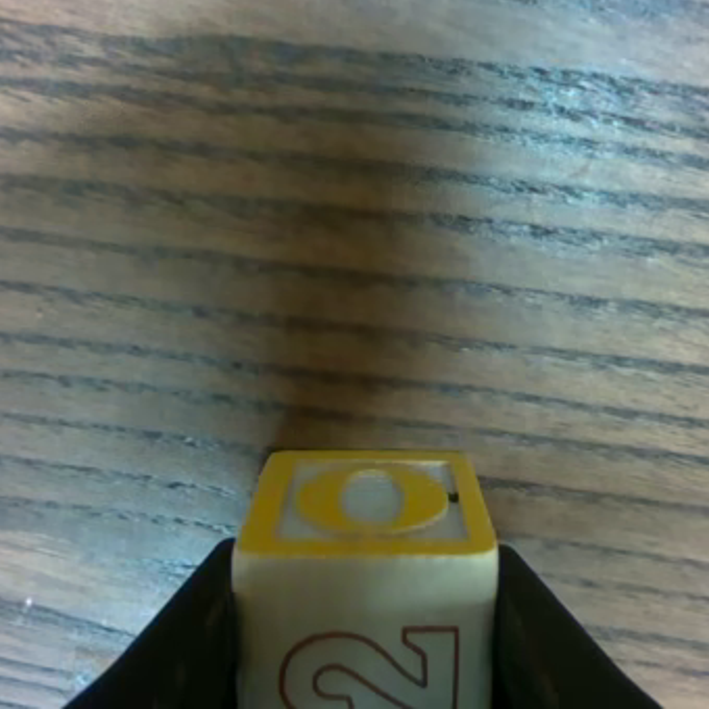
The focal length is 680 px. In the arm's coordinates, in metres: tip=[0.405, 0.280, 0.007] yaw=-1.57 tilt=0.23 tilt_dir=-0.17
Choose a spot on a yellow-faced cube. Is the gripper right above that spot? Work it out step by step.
Yellow-faced cube: pixel (365, 549)
Spot straight below the gripper: (384, 579)
Gap right in the picture ≈ -0.003 m
Gap up in the picture ≈ 0.014 m
Picture right, in the arm's axes = (cos(yaw), sin(yaw)) = (cos(-1.57), sin(-1.57)) = (0.001, -1.000)
Picture up, in the arm's axes = (-sin(yaw), cos(yaw)) = (1.000, 0.001)
Move = gap right * picture right + gap up * picture up = -0.003 * (0.001, -1.000) + 0.014 * (1.000, 0.001) = (0.014, 0.003) m
Target = tip + move = (0.405, 0.280) + (0.014, 0.003) = (0.419, 0.283) m
Distance to move = sqrt(0.014^2 + 0.003^2) = 0.014 m
Lined up (within 0.02 m)? 0.014 < 0.02, so yes
